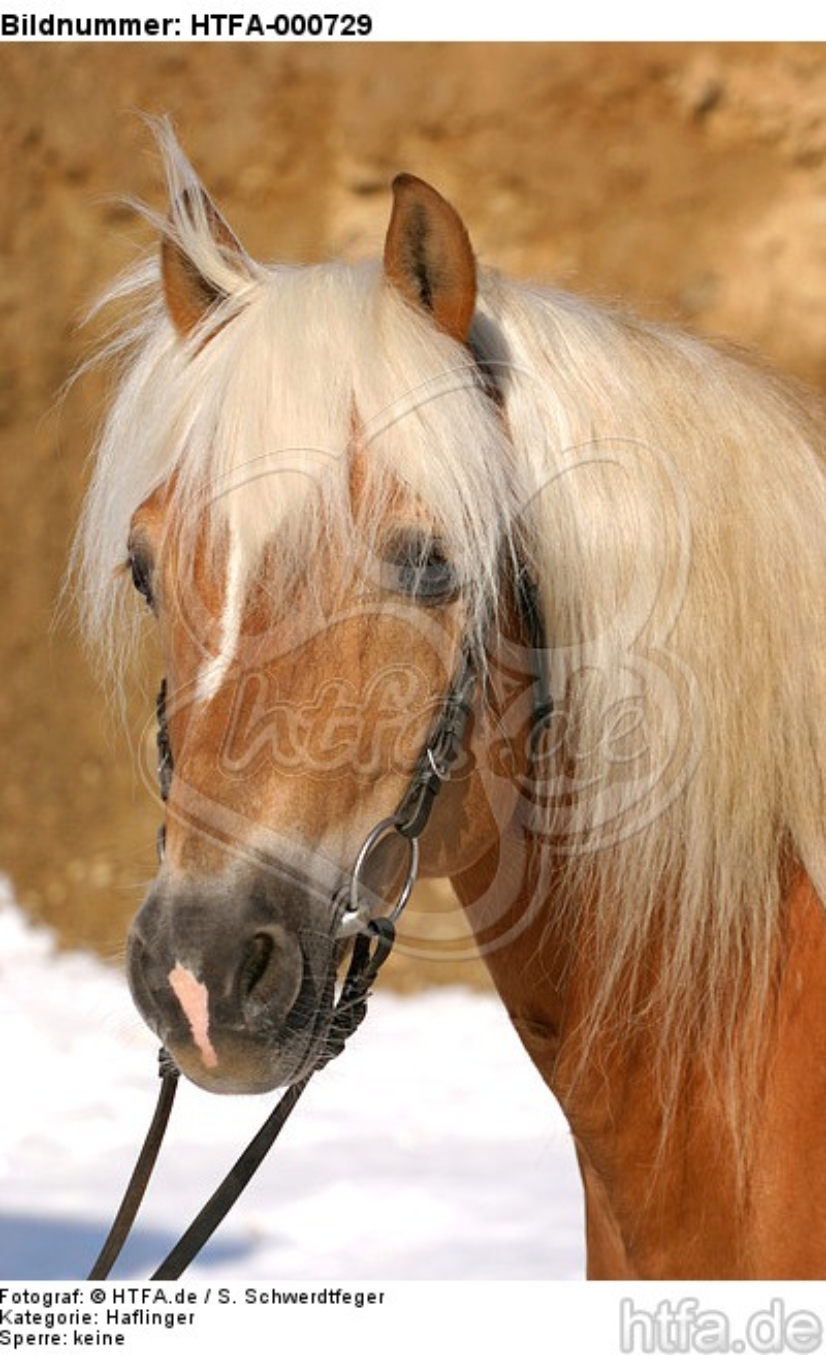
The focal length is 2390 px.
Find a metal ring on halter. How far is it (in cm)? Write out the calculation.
Location: (352, 895)
Edges: (350, 934), (401, 821)
Size in the image = √((401 − 350)² + (934 − 821)²) = 124 px
Actual size ≈ 7.5 cm
Distance = focal length × actual size ÷ size in the image = 2390 × 7.5 ÷ 124 = 144.6 cm
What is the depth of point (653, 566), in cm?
148.8
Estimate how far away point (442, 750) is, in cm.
145.5
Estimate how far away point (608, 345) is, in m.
1.542
